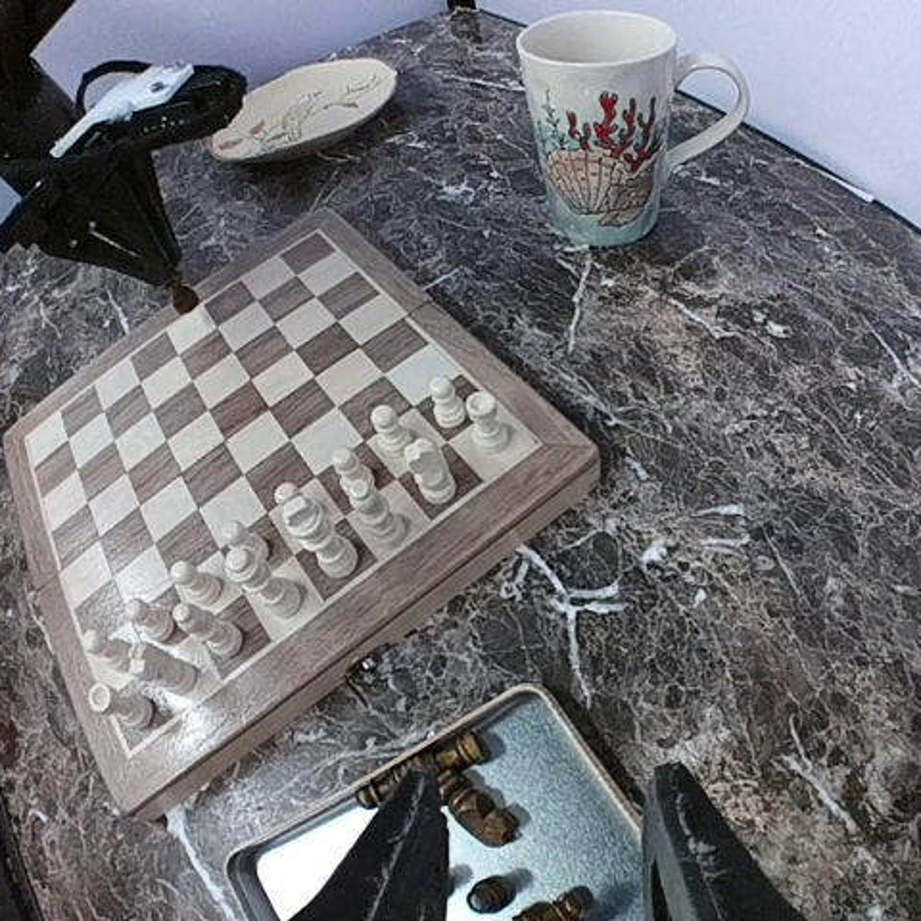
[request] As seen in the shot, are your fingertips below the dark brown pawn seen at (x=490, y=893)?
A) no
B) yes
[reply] A) no
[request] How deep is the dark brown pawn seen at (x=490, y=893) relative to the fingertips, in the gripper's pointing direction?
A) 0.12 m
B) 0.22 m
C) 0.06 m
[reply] C) 0.06 m
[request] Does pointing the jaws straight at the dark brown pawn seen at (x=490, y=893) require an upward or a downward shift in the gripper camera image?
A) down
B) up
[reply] A) down
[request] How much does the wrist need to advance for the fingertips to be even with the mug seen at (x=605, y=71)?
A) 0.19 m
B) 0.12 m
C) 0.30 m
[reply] C) 0.30 m
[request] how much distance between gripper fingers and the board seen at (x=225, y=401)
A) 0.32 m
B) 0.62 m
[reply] A) 0.32 m
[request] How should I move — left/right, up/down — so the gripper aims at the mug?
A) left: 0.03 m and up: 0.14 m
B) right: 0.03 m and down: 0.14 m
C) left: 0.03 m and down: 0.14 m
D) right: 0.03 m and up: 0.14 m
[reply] D) right: 0.03 m and up: 0.14 m
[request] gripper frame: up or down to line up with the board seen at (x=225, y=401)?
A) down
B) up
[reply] A) down
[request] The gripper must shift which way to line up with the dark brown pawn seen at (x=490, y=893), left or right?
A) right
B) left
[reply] B) left
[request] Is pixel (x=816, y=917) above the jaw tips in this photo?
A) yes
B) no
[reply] B) no
